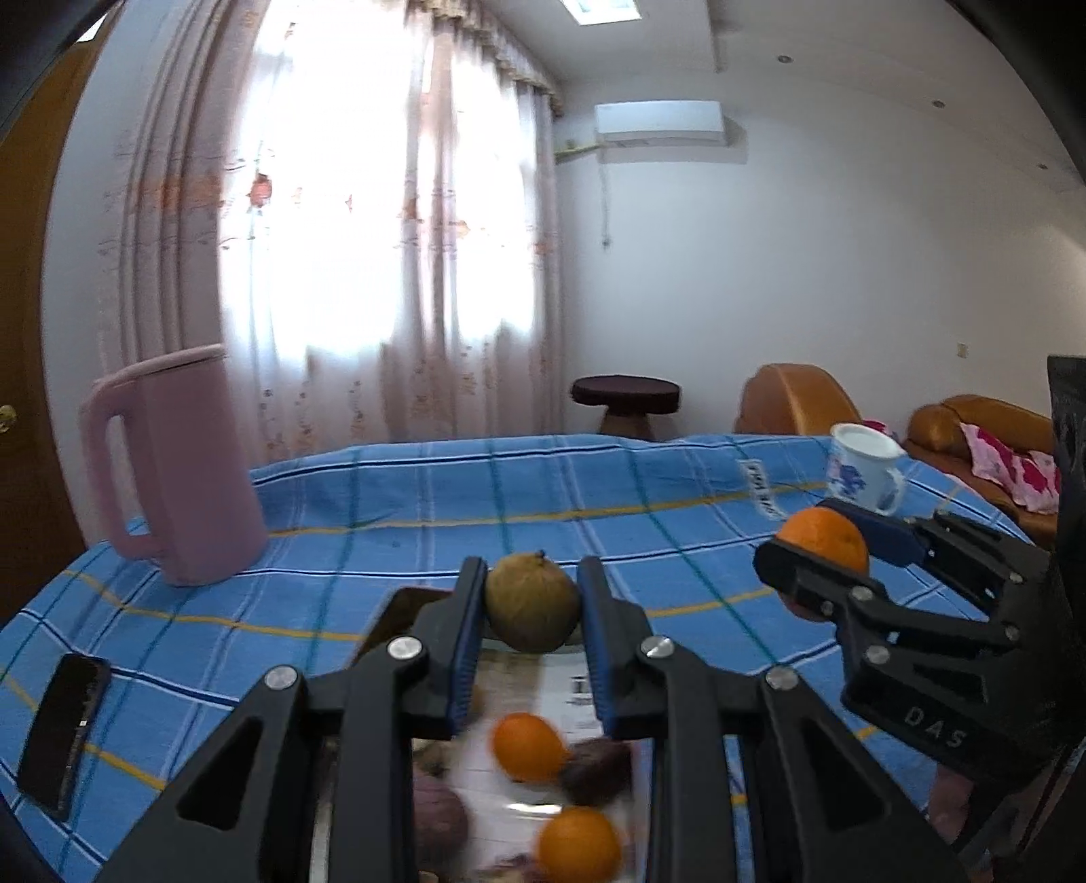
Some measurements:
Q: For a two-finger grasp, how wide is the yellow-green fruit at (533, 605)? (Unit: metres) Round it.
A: 0.03 metres
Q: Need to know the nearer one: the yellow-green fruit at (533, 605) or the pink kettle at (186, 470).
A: the yellow-green fruit
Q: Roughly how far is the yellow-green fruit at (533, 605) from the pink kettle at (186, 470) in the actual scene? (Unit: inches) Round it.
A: 14 inches
